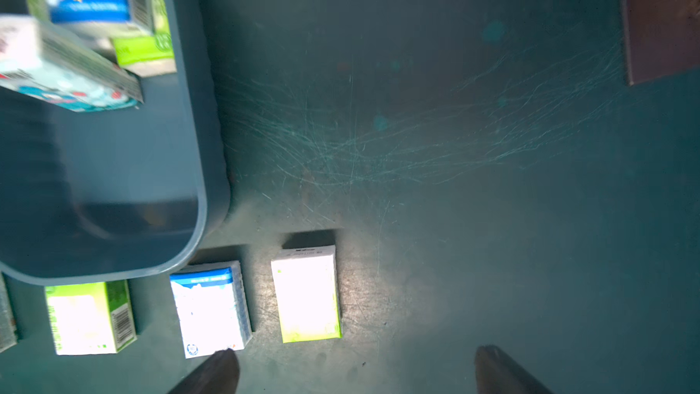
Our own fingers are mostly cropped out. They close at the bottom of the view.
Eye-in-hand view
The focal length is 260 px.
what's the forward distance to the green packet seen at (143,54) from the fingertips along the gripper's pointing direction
165 mm
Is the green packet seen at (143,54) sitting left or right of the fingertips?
left
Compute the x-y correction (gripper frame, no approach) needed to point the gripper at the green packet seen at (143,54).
160 mm left, 105 mm up
